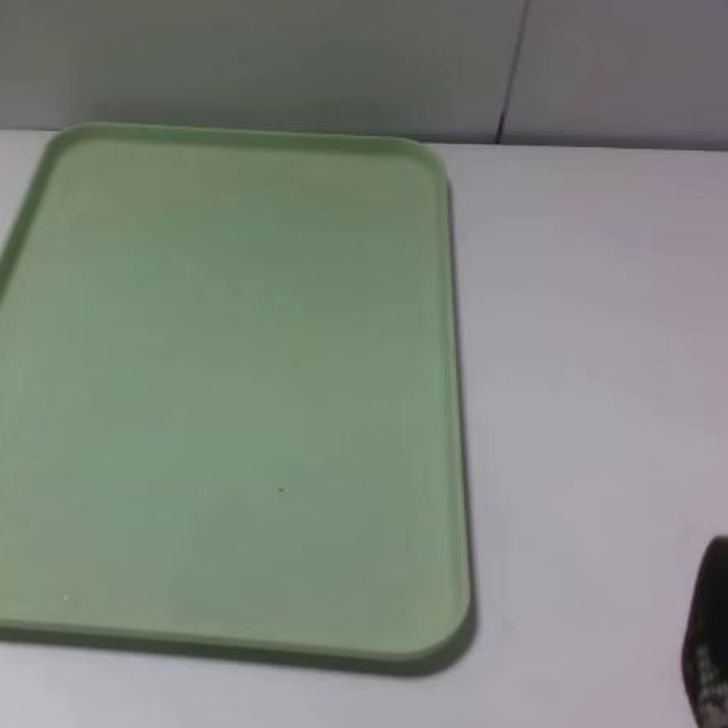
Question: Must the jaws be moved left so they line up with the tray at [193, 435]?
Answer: yes

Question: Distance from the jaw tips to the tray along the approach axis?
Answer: About 35.1 cm along the axis.

